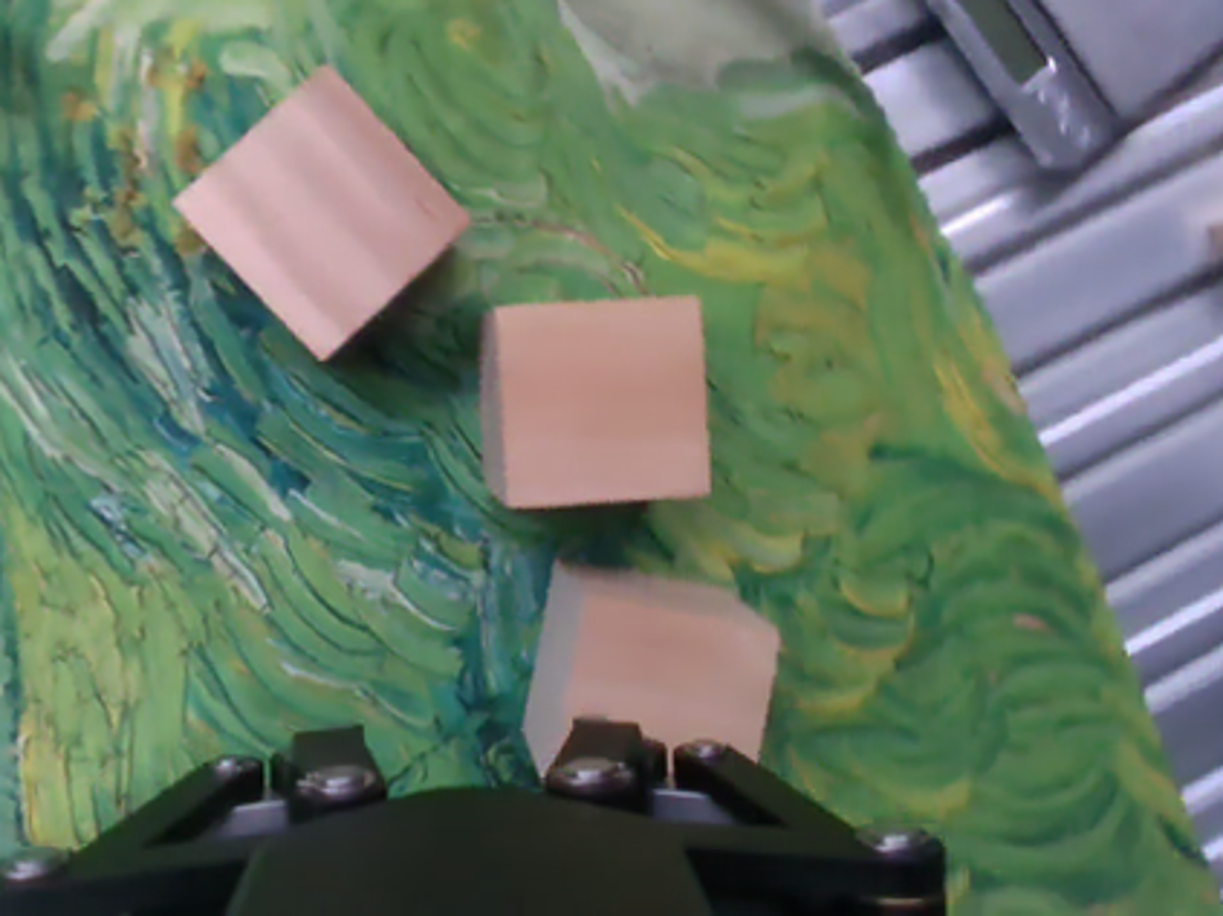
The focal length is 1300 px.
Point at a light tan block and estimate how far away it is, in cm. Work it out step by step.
Location: (322, 209)
Endpoints: (249, 132), (397, 294)
Apparent size = √((397 - 249)² + (294 - 132)²) = 219 px
Actual size ≈ 6.1 cm
Distance = focal length · actual size / apparent size = 1300 · 6.1 / 219 = 36.2 cm
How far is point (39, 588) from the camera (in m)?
0.413
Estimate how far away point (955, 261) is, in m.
0.446
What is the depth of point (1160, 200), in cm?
45.6
